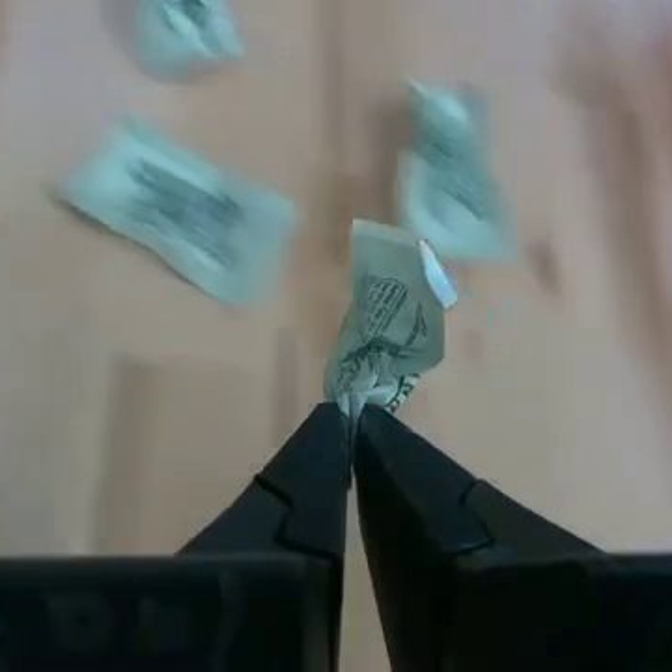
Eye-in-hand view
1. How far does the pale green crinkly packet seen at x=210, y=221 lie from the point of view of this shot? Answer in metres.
approx. 0.169 m
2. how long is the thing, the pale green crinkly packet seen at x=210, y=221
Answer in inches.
approx. 2.3 in
